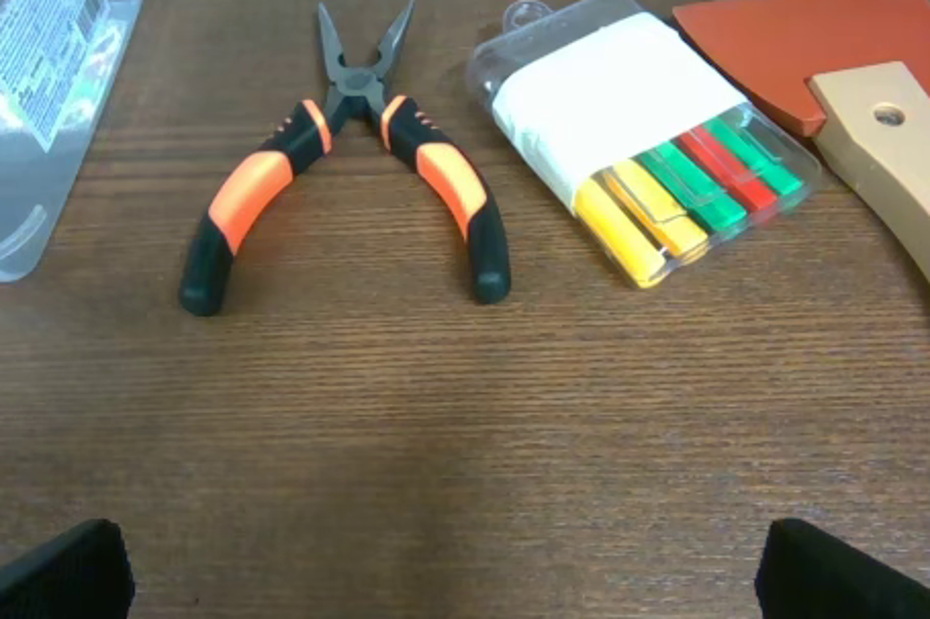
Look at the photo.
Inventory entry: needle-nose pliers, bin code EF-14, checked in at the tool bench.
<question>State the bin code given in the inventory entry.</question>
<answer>The bin code is EF-14.</answer>
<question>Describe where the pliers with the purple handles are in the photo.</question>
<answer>The pliers are near the top, left of centre, but their handles are black and orange, not purple.</answer>
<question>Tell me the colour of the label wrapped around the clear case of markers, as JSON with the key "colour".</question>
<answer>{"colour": "white"}</answer>
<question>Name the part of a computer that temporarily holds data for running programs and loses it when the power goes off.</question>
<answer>RAM (random-access memory)</answer>
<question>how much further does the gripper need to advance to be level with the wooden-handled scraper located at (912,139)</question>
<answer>15.7cm</answer>
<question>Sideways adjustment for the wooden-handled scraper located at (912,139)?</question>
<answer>16.1cm right</answer>
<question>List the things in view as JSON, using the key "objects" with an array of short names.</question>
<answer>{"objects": ["pliers", "clear case of coloured markers", "orange-red tool with a wooden handle", "clear plastic item with a printed label", "wood-grain surface", "black gripper fingers"]}</answer>
